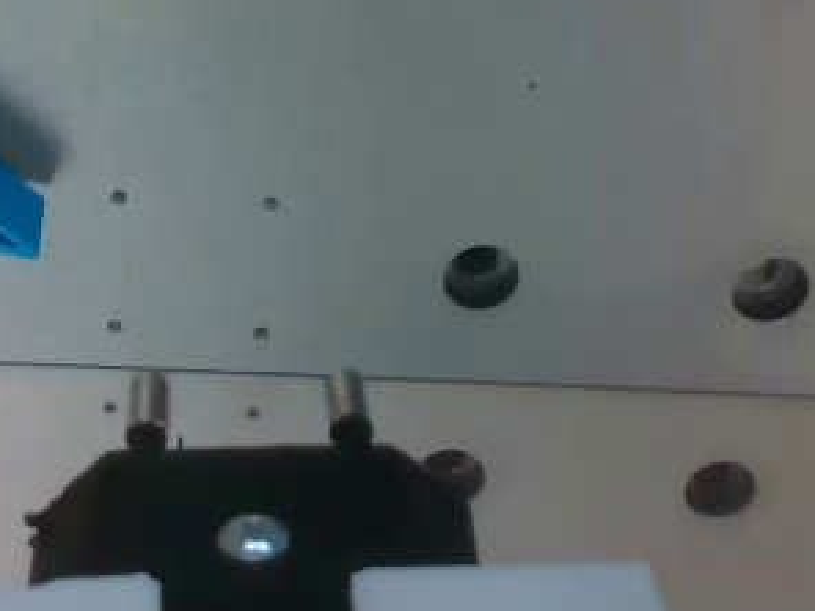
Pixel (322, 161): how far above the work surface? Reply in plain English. Relative to the work surface, the height of pixel (322, 161) is 0.0 cm.
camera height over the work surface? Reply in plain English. The camera is 34.8 cm above the work surface.
